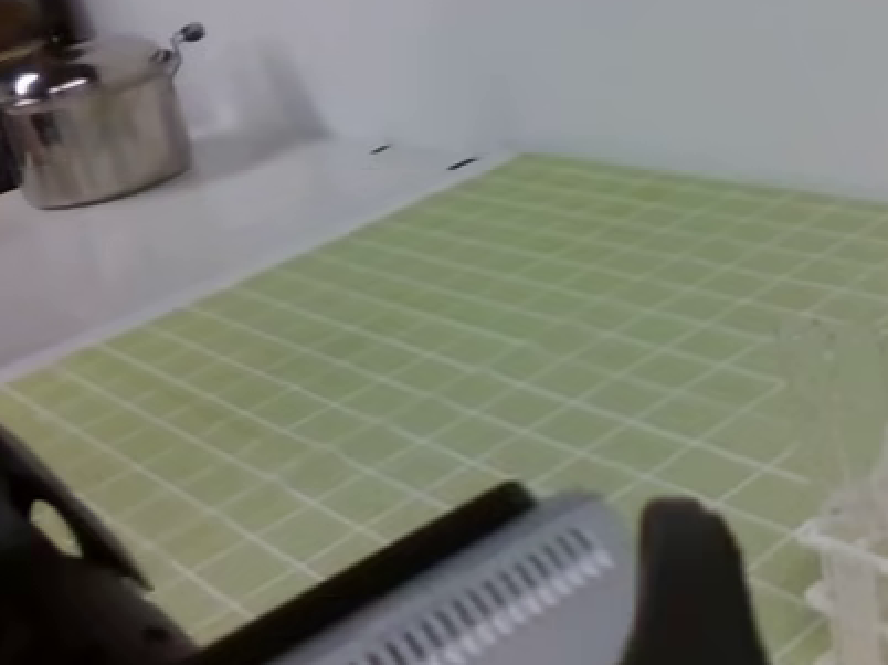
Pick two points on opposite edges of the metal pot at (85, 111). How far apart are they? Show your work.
True size ≈ 18.7 cm
Opposite edges: (83, 42), (109, 197)
Size in the image = √((109 - 83)² + (197 - 42)²) = 157 px
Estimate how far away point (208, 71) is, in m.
1.725
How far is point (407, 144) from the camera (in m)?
1.440
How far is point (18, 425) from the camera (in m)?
0.907
